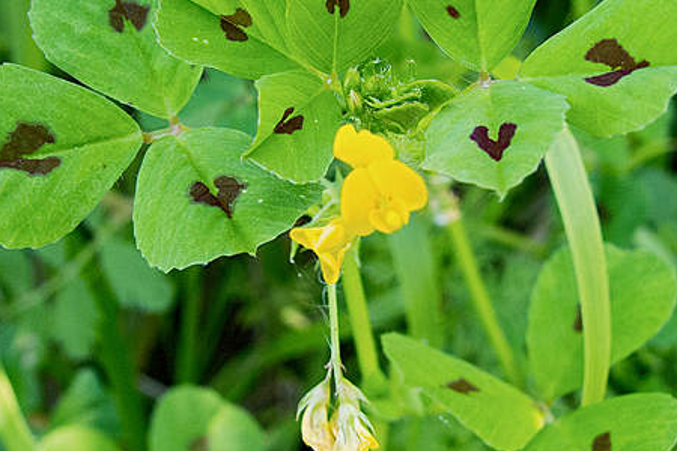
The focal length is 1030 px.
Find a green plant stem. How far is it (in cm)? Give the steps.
Pixel: (584, 257)
Edges: (566, 125), (605, 396)
Size in the image = √((605 - 566)² + (396 - 125)²) = 274 px
Actual size ≈ 3.1 cm
Distance from the camera = focal length · actual size / size in the image = 1030 · 3.1 / 274 = 11.7 cm
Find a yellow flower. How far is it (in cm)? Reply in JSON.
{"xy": [327, 245], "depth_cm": 9.0}
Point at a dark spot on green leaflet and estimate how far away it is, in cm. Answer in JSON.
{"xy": [26, 148], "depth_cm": 10.2}
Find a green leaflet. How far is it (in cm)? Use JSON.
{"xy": [21, 152], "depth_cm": 10.2}
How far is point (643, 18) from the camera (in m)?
0.095
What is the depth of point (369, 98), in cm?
9.8
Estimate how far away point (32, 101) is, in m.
0.102
